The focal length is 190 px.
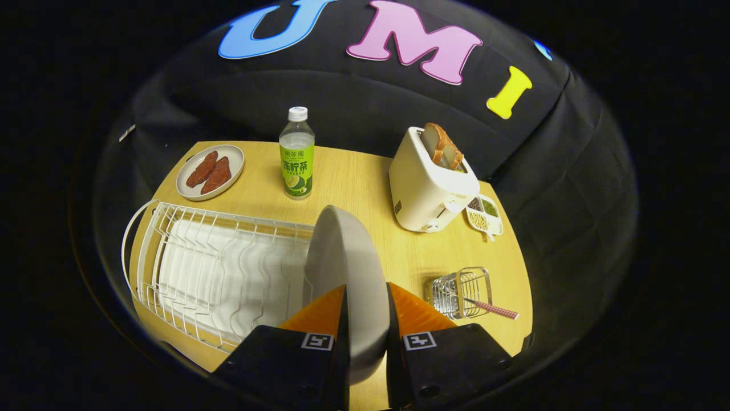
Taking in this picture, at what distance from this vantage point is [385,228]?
384mm

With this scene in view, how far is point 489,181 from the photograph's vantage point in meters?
0.89

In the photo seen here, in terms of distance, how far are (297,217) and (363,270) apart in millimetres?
273

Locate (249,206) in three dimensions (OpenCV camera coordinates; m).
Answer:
(-0.244, -0.014, 0.324)

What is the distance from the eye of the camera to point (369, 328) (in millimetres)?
78

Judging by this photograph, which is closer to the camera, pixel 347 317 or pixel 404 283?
pixel 347 317

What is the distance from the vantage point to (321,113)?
46.1 cm

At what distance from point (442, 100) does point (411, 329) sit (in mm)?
633

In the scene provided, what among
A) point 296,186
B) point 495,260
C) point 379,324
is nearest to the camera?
point 379,324

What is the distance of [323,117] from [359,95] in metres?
0.13

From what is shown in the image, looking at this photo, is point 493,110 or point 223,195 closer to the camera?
point 223,195

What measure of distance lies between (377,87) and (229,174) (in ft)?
1.51

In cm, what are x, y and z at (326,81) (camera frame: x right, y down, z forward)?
(-11.5, -40.1, 36.7)

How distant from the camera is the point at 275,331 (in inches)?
2.40

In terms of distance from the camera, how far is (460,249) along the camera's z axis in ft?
1.30

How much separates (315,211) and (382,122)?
0.38 m

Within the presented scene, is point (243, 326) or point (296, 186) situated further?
point (296, 186)

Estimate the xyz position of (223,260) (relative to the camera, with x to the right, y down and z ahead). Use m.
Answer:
(-0.253, 0.095, 0.240)

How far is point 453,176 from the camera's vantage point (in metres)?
0.29

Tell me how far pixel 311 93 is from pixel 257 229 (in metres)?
0.42

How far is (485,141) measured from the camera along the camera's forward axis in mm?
614

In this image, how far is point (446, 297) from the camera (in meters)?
0.28

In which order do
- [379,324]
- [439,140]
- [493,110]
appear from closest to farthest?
[379,324]
[439,140]
[493,110]
